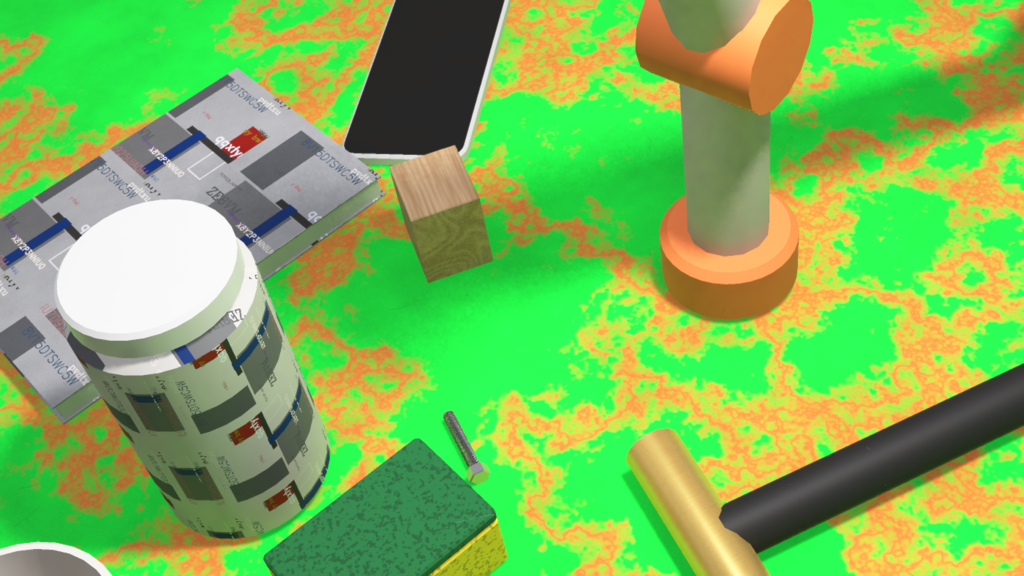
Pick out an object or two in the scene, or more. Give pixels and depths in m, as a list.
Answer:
- block (442,213): 0.688 m

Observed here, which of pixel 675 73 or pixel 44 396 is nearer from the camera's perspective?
pixel 675 73

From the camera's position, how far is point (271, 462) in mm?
599

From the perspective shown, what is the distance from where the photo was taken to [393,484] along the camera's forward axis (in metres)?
0.594

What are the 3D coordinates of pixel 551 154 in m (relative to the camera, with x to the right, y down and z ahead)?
(0.023, -0.076, 0.773)

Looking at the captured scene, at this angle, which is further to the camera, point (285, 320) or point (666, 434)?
point (285, 320)

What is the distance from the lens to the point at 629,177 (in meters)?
0.752

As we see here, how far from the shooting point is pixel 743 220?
0.641 metres

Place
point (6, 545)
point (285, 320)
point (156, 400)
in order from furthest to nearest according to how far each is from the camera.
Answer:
point (285, 320)
point (6, 545)
point (156, 400)

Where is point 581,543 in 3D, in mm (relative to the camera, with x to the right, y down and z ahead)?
(31, 114, 609)

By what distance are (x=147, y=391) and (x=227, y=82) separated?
1.103 ft

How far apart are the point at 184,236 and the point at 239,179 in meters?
0.227

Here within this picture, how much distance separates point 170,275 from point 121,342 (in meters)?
0.033

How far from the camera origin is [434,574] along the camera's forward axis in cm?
57.1

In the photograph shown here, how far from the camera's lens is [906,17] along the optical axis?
80.7 cm

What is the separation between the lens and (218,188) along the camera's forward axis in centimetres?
77.0

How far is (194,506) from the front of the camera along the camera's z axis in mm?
609

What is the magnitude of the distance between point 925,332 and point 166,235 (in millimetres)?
359
